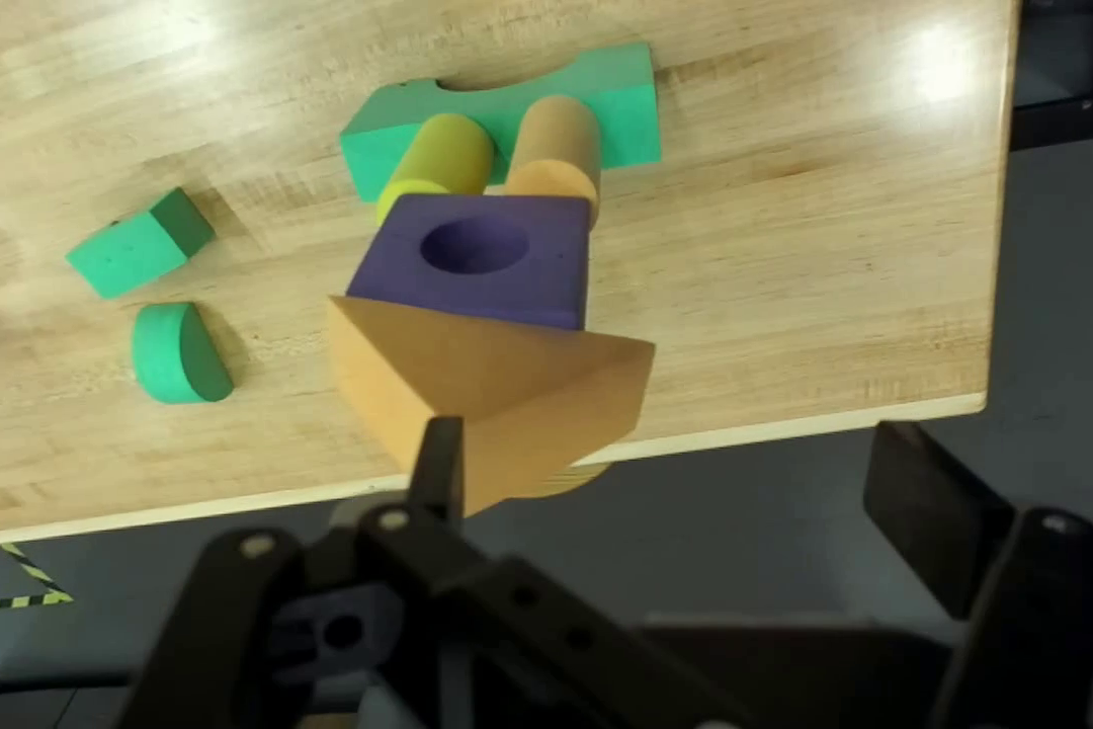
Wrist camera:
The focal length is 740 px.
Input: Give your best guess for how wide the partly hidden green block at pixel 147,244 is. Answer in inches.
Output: 1.5 inches
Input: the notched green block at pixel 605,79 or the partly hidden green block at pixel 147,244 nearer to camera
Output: the notched green block
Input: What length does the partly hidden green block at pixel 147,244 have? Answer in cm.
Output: 8.3 centimetres
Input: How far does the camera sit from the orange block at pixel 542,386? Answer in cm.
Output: 20.5 centimetres
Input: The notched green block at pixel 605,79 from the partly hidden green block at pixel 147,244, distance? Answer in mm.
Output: 294 millimetres
